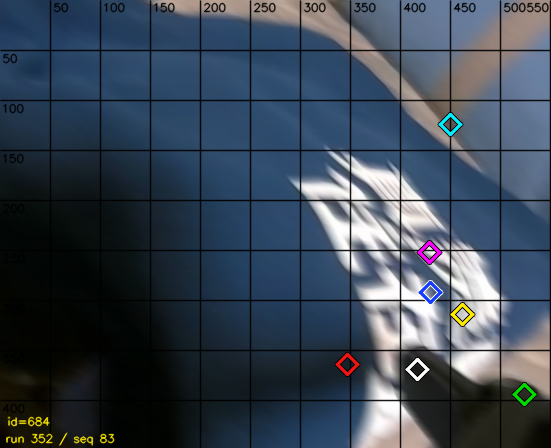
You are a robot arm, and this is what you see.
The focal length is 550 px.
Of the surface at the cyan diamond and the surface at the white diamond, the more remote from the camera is the surface at the cyan diamond.
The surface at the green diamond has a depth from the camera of 3.5 in.
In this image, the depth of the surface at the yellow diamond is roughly 9.4 in.
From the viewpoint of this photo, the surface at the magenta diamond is 9.5 in away.
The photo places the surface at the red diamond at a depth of 7.3 in.
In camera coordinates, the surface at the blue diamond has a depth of 8.9 in.
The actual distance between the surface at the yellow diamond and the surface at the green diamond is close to 6.1 in.
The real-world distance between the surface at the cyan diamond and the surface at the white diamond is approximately 17.3 in.
